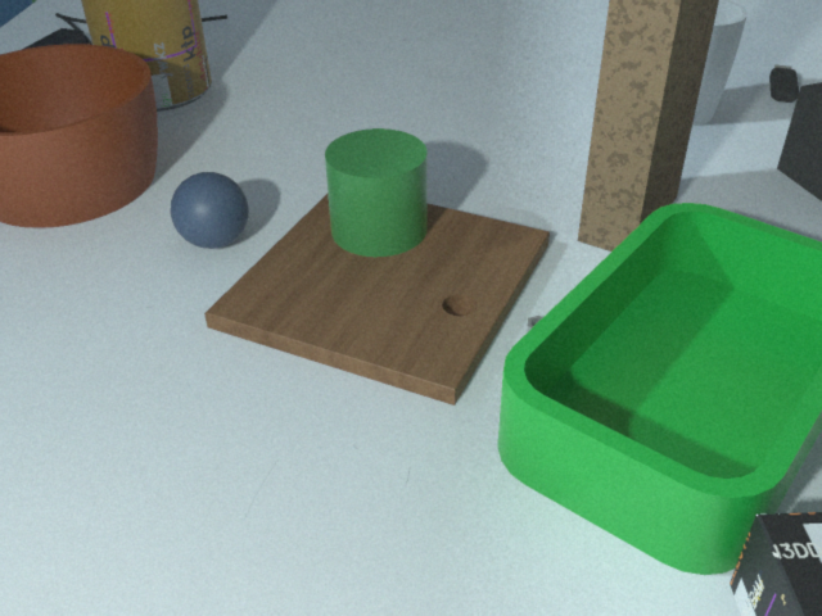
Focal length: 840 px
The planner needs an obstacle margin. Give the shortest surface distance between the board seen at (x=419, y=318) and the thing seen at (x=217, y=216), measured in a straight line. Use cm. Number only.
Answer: 2
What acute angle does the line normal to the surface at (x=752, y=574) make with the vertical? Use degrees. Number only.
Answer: 90
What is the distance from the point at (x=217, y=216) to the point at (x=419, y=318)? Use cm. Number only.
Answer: 12
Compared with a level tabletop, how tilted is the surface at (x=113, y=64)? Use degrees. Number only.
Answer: 88
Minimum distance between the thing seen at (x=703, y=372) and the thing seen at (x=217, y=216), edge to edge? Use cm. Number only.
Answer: 18
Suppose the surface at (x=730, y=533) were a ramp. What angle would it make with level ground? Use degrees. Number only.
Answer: 90
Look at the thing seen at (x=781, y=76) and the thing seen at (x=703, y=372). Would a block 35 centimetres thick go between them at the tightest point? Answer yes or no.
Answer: No.
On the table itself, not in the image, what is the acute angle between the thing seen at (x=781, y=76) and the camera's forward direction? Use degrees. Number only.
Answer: 17
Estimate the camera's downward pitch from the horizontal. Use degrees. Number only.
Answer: 39
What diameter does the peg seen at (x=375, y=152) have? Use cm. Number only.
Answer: 5
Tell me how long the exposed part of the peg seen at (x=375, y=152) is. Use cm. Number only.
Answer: 5
